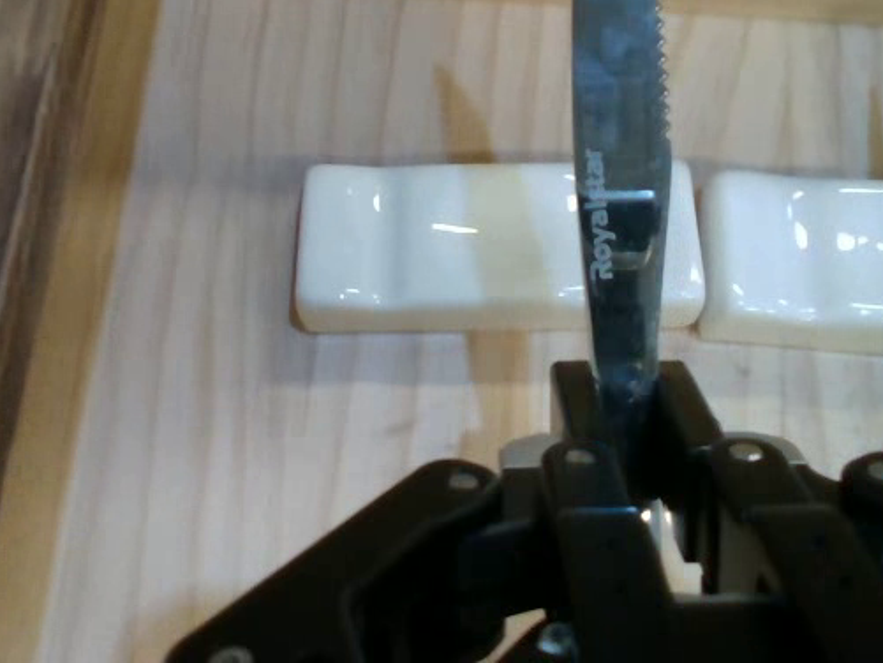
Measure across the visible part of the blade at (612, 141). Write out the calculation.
Actual size ≈ 1.4 cm
Endpoints: (573, 144), (668, 139)
Size in the image = √((668 − 573)² + (144 − 139)²) = 95 px
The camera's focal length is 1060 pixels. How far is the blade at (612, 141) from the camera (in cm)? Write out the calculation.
Depth = focal length × actual size ÷ size in the image = 1060 × 1.4 ÷ 95 = 15.6 cm
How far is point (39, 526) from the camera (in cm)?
27.6
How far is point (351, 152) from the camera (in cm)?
31.0
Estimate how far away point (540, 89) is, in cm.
31.5
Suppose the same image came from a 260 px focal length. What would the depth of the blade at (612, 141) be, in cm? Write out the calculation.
Depth = focal length × actual size ÷ size in the image = 260 × 1.4 ÷ 95 = 3.8 cm
